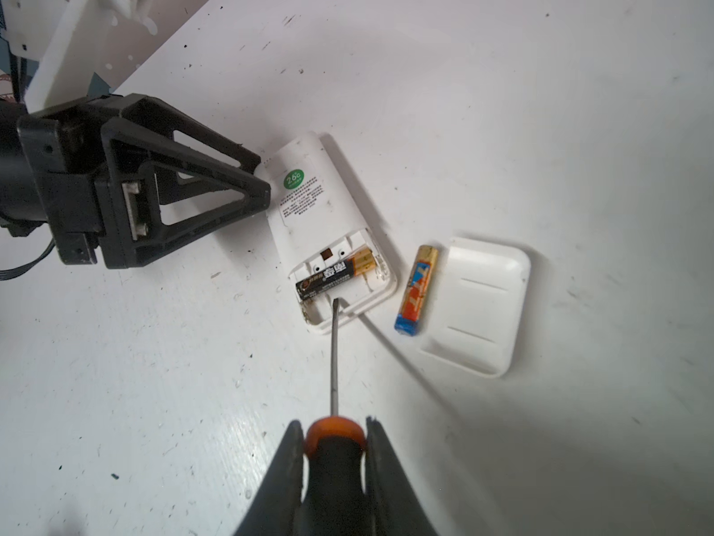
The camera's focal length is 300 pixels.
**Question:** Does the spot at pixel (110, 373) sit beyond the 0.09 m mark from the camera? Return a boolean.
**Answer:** true

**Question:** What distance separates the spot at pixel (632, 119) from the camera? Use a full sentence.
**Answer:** Seen from the camera, the spot at pixel (632, 119) lies at a depth of 0.156 m.

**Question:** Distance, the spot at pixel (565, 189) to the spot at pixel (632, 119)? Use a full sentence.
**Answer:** A string stretched from the spot at pixel (565, 189) to the spot at pixel (632, 119) would measure 0.047 m.

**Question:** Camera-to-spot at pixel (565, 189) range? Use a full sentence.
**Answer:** The spot at pixel (565, 189) sits 0.152 m from the camera.

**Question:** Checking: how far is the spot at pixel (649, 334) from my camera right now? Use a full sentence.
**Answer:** From where the picture was taken, the spot at pixel (649, 334) is about 0.121 m away.

